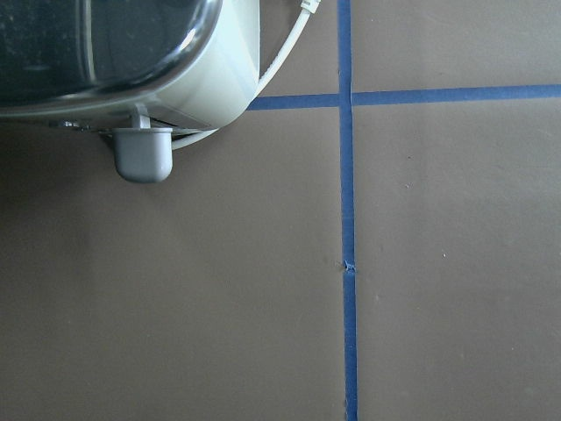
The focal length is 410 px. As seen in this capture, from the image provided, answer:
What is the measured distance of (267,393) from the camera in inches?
13.74

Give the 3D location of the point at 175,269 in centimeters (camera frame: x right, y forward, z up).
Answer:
(-8.7, 33.9, -4.7)

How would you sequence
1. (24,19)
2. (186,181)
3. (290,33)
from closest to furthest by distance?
1. (24,19)
2. (290,33)
3. (186,181)

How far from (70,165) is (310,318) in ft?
0.766

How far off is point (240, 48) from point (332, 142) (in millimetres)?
131

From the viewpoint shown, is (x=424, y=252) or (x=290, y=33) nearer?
(x=290, y=33)

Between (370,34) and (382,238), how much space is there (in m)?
0.158

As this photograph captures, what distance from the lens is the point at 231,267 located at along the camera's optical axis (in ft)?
1.106

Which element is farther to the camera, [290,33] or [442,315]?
[442,315]

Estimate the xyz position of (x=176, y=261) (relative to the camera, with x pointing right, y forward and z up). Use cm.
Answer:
(-8.6, 33.8, -4.1)

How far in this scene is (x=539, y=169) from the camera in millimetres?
320

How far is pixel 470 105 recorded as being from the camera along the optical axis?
0.316m

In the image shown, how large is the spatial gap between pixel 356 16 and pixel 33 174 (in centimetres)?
28.6

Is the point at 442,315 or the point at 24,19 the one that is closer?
the point at 24,19

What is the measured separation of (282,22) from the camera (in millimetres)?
312

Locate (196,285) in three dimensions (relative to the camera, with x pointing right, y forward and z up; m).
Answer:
(-0.070, 0.340, -0.061)

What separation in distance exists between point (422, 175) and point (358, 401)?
197mm

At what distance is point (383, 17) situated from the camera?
1.017ft

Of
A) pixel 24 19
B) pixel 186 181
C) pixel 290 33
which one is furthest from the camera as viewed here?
pixel 186 181

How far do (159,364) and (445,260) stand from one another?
256 mm

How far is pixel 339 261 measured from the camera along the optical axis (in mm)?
334

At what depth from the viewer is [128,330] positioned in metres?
0.346

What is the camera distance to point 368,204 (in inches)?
12.89
